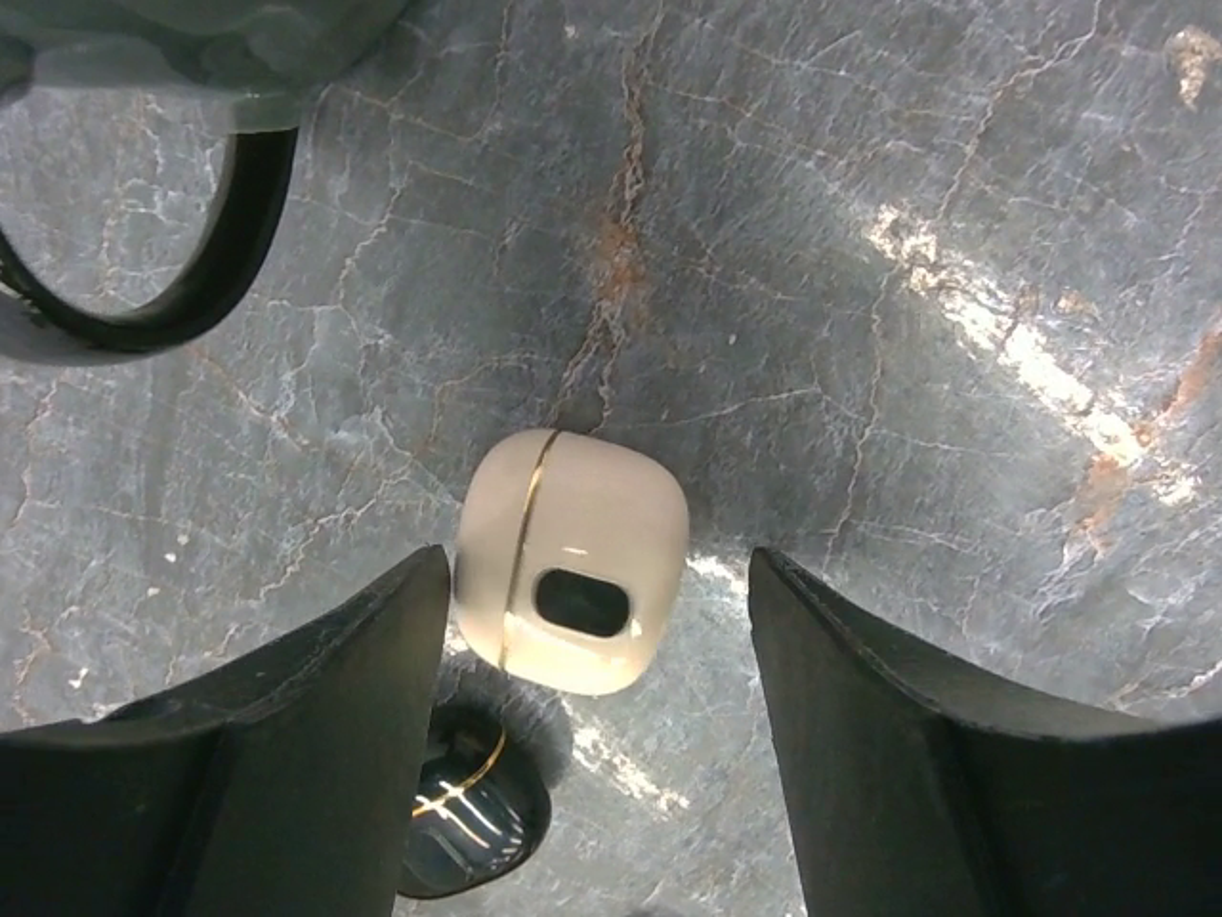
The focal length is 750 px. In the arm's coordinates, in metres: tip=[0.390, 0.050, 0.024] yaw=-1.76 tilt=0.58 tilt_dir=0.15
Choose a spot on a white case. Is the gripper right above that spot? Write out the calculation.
White case: pixel (573, 526)
Where the gripper would land: (597, 564)
Offset right in the image ≈ -0.002 m
Offset up in the image ≈ 0.013 m
Image right, in the arm's axes = (cos(yaw), sin(yaw)) = (cos(-1.76), sin(-1.76)) = (-0.188, -0.982)
Image up, in the arm's axes = (-sin(yaw), cos(yaw)) = (0.982, -0.188)
Move = offset right * image right + offset up * image up = -0.002 * (-0.188, -0.982) + 0.013 * (0.982, -0.188) = (0.013, 0.000) m
Target = tip + move = (0.390, 0.050) + (0.013, 0.000) = (0.403, 0.050) m
Distance to move = sqrt(0.013^2 + 0.000^2) = 0.013 m
Lined up (within 0.02 m)? 0.013 < 0.02, so yes
